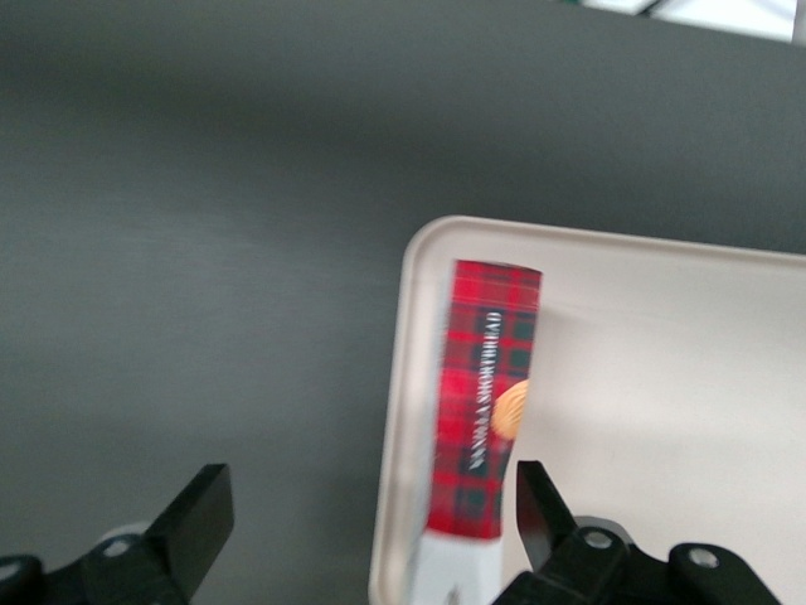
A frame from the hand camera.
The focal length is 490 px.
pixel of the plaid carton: (485, 403)
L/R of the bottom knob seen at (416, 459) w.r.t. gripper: not in frame
